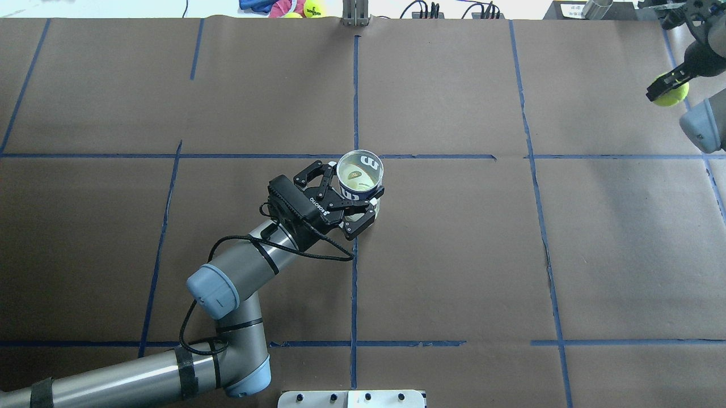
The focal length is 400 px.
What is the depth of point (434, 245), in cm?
82.4
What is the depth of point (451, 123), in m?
0.929
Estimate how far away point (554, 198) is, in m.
0.863
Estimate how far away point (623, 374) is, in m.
0.740
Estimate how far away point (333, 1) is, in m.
1.200
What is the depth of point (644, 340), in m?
0.761
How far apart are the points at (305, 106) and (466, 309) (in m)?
0.579
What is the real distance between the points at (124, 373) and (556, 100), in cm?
101.3
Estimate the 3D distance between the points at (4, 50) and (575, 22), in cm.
144.7
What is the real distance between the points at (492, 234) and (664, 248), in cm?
35.7
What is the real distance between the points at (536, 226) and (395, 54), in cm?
54.0
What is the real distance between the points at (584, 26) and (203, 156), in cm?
100.9
